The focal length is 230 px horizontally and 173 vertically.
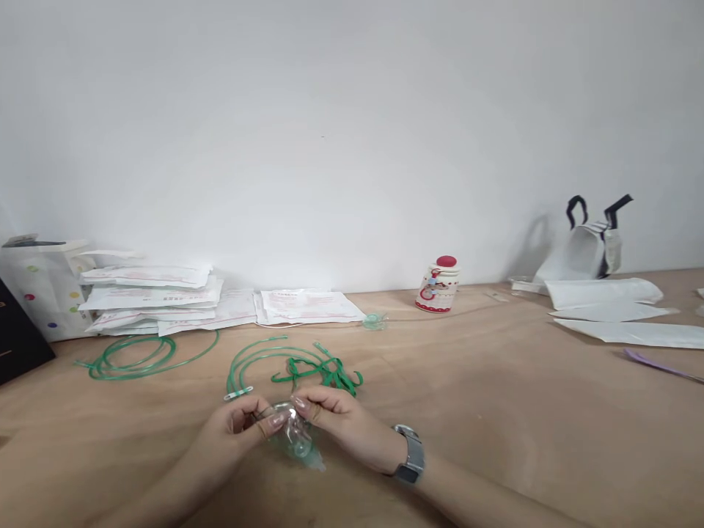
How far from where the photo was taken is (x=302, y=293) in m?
0.66

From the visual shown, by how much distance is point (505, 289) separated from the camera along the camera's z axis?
2.962ft

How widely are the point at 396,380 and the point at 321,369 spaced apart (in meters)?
0.12

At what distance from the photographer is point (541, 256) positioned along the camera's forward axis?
0.97m

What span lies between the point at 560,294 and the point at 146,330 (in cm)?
100.6

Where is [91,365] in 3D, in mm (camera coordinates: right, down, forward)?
(-446, 241, 287)

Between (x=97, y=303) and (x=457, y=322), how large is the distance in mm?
782

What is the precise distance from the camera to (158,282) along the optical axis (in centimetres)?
36.7

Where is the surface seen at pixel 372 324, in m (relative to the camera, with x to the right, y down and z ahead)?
(0.040, 0.183, 0.568)

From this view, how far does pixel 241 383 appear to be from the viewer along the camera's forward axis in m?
0.33

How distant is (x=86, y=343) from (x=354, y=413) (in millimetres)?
535

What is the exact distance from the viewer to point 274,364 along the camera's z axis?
0.39 m

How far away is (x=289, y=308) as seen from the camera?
55.7 cm

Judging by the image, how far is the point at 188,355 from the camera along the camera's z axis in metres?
0.37

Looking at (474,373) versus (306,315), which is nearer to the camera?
(474,373)

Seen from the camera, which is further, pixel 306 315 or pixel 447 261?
pixel 447 261

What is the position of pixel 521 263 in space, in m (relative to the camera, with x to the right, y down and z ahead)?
(0.509, -0.003, 0.950)

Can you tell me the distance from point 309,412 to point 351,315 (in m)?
0.37

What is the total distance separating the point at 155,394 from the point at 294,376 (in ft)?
0.71

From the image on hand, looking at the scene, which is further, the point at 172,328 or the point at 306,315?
the point at 306,315

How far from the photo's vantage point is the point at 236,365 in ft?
1.18
